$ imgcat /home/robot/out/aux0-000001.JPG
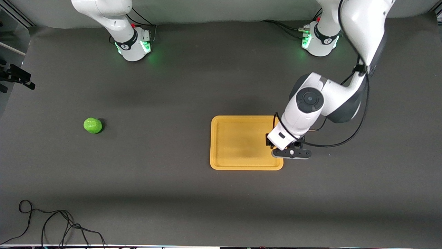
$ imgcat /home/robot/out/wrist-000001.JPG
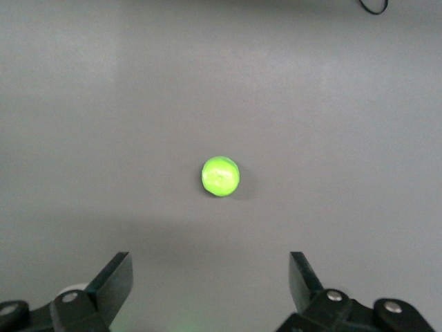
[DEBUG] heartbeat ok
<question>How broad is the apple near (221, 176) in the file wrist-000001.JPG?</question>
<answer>roughly 7.3 cm</answer>
